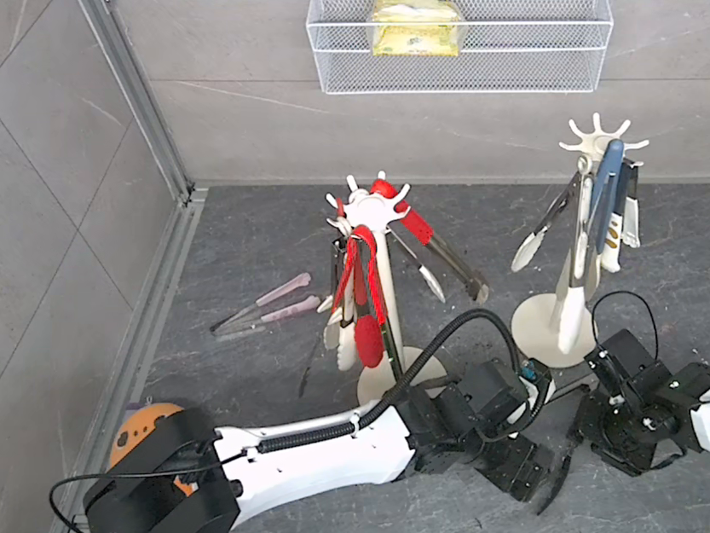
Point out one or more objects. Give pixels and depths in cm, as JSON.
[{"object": "red handled steel tongs", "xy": [471, 283], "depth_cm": 85.3}]
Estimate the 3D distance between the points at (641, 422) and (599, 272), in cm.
21.2
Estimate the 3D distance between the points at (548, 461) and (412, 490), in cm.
23.5
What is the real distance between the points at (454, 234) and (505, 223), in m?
0.099
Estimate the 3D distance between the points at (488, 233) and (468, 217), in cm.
5.5
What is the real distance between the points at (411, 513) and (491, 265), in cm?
43.9
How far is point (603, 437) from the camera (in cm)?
77.7
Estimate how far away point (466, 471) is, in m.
0.878
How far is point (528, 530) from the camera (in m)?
0.826
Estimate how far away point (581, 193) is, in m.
0.707
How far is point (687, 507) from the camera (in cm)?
84.5
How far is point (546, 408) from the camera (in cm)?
92.2
